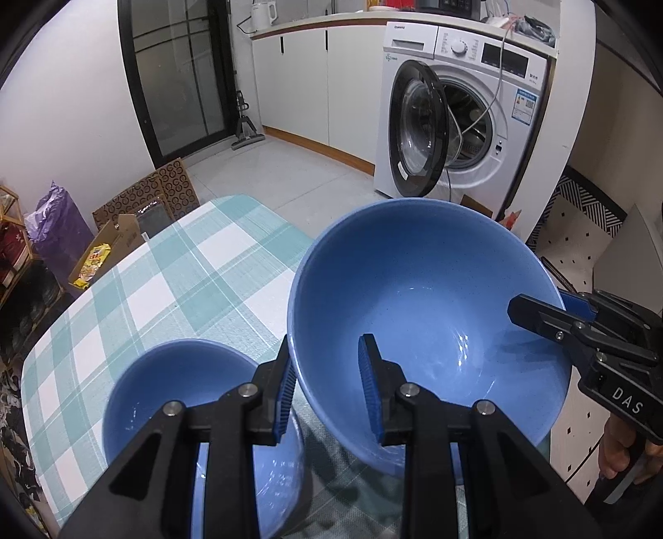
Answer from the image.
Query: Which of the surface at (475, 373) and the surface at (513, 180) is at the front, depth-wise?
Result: The surface at (475, 373)
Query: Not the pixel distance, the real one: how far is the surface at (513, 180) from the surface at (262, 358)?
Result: Approximately 93.8 centimeters
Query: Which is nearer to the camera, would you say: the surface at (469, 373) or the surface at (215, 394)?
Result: The surface at (469, 373)
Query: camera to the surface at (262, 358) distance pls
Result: Approximately 26.3 centimeters
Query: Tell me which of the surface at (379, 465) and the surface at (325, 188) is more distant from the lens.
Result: The surface at (325, 188)
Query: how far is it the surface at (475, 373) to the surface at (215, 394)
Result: Approximately 21.8 centimeters
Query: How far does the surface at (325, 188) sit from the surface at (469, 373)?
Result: Approximately 122.5 centimeters
